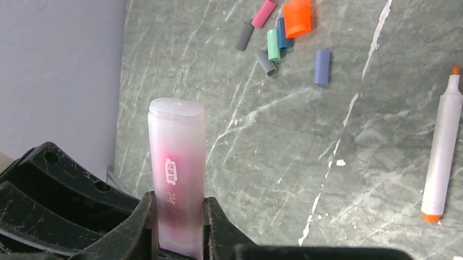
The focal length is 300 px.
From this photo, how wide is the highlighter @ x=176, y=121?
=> around 0.022 m
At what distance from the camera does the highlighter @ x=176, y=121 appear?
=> around 0.119 m
